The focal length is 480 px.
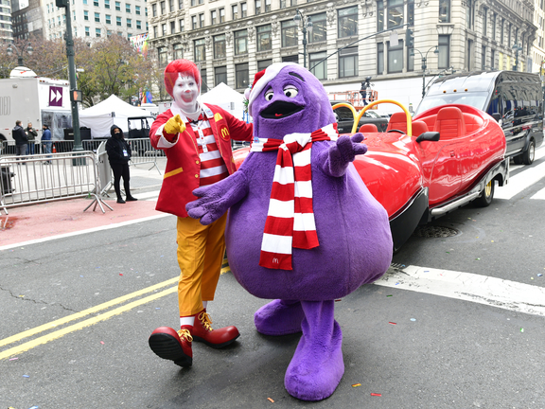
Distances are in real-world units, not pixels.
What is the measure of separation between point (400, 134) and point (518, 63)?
57678mm

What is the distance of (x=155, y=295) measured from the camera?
4438 millimetres

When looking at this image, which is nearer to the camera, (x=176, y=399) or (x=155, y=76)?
(x=176, y=399)

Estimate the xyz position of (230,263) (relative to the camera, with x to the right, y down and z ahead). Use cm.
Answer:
(-26, 36, 289)

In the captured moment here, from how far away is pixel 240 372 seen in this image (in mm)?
2990

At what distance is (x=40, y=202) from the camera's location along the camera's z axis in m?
10.1

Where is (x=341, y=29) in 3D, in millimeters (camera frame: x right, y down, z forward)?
(6022, -15347, 42046)

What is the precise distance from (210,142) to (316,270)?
3.72 ft

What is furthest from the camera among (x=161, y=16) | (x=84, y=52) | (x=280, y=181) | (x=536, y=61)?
(x=536, y=61)

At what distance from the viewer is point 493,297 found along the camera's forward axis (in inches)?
162

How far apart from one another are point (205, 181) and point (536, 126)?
15.6 m

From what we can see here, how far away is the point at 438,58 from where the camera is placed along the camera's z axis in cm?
3975

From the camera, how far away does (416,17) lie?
39951 millimetres

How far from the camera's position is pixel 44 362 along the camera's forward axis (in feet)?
10.5

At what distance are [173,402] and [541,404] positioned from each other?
6.53ft

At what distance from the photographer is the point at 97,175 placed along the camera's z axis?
9.78m

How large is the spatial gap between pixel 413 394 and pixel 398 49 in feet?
135

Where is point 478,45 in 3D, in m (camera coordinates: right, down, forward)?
(18.18, -14.01, 42.58)

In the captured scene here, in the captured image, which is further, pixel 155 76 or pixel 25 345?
pixel 155 76

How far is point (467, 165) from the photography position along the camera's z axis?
21.9 ft

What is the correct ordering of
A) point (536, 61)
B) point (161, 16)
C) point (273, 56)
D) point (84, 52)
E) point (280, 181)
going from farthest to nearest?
point (536, 61)
point (161, 16)
point (273, 56)
point (84, 52)
point (280, 181)

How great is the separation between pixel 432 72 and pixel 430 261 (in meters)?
37.7

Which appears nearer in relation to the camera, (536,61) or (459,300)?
(459,300)
